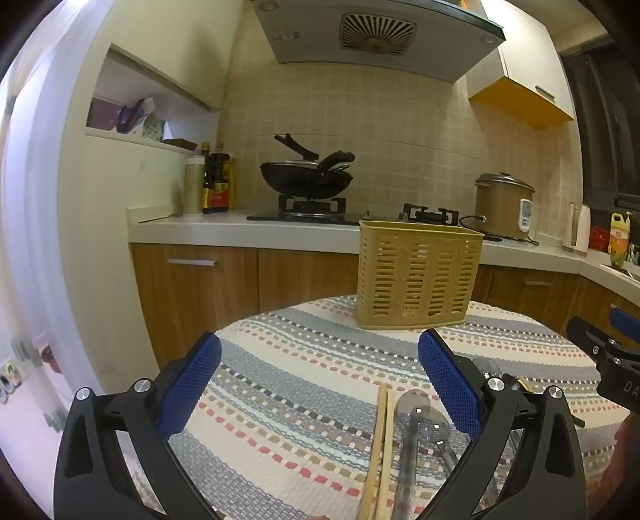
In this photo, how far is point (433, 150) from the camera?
39.48 inches

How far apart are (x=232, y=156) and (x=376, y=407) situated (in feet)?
3.879

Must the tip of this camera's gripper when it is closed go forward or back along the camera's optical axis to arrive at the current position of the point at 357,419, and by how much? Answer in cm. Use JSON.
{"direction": "forward", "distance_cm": 6.0}

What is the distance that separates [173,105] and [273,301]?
39.36 inches

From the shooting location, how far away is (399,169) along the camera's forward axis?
3.416 ft

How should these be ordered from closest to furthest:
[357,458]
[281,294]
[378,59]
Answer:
1. [357,458]
2. [281,294]
3. [378,59]

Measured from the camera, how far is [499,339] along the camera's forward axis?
293mm

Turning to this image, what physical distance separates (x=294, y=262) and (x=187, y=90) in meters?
0.834

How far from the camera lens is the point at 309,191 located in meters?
0.730

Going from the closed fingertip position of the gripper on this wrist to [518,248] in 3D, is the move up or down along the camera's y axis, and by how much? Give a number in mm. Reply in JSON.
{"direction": "up", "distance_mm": 82}

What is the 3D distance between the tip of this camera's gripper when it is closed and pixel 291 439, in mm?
121

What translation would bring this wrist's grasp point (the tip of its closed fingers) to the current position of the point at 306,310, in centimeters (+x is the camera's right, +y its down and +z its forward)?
(-2.1, 3.8, 26.7)

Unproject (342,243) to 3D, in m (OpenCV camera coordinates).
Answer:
(0.049, -0.048, 0.524)

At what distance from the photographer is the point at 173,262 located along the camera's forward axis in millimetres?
565

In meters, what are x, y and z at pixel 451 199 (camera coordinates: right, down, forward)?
(0.647, -0.325, 1.057)

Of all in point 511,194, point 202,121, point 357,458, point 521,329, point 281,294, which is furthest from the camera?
point 202,121

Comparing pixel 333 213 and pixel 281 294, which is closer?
pixel 281 294

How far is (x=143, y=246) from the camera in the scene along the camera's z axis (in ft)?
1.843

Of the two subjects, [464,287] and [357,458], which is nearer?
[357,458]

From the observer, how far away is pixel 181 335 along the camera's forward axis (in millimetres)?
639

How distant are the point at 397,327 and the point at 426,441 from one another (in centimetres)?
19.8

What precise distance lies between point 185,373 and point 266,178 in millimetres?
769

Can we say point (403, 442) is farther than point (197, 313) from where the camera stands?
No

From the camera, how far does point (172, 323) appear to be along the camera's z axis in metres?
0.629

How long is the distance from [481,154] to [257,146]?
113.5 centimetres

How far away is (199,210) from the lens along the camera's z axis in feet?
2.459

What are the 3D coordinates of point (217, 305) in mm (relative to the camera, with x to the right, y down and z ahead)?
(-270, 104, 600)
